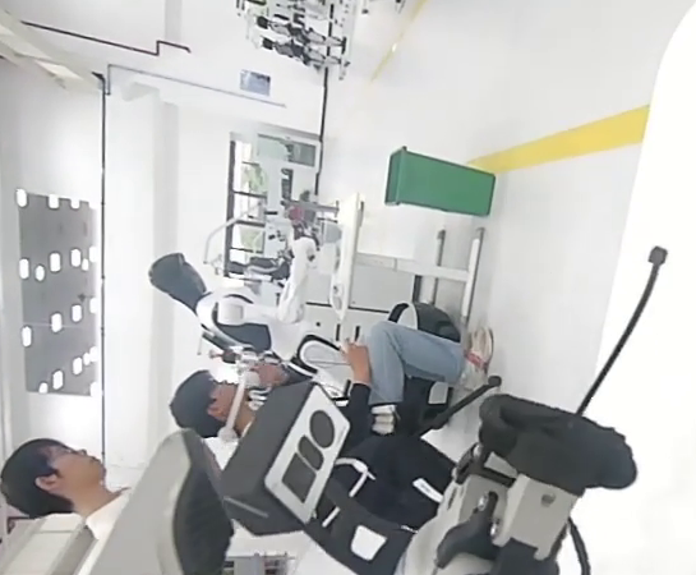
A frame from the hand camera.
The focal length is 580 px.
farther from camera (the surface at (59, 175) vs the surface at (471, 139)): The surface at (59, 175).
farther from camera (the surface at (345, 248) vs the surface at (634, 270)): The surface at (345, 248).
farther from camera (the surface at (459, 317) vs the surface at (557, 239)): The surface at (459, 317).
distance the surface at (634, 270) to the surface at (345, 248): 259 centimetres.
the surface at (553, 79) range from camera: 224 centimetres.
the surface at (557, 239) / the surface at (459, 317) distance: 106 centimetres.
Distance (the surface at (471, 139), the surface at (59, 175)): 543 centimetres.
